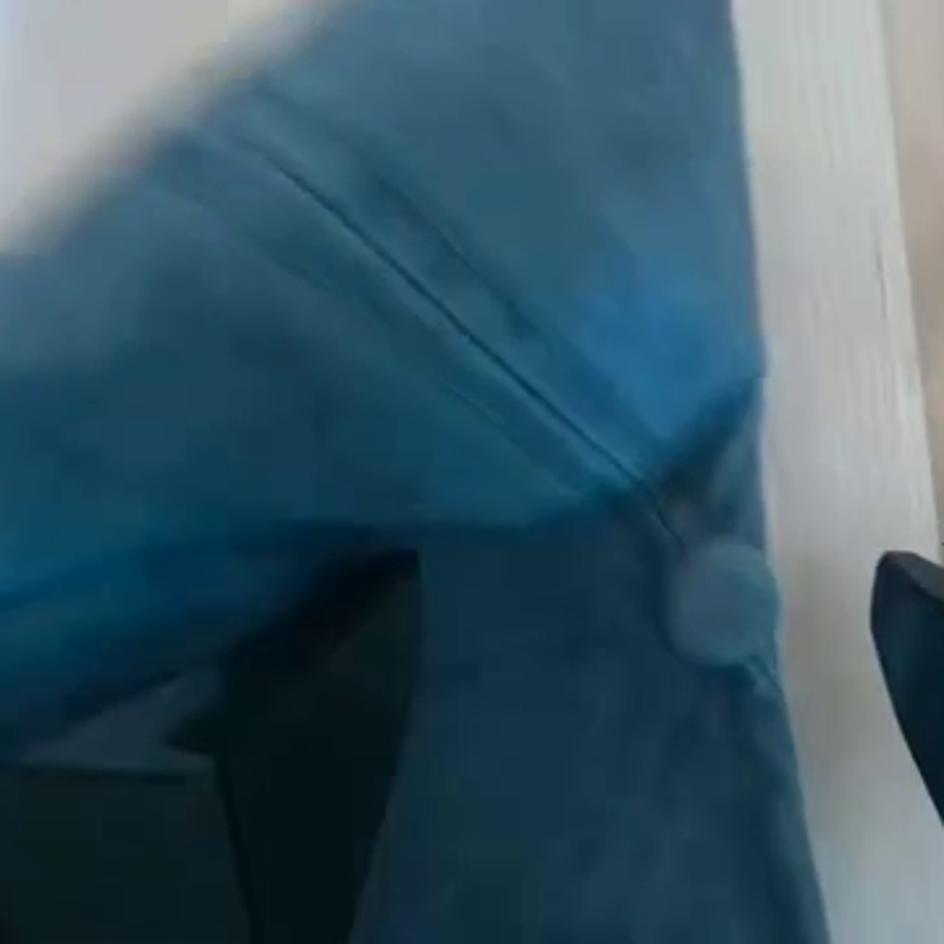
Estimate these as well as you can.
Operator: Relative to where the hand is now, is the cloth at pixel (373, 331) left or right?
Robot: Looks like left.
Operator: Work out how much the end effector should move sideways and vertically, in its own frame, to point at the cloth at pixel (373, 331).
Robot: Shift 35mm to the left and 34mm up.
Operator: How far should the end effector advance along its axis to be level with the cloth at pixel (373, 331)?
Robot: Close to 15mm.
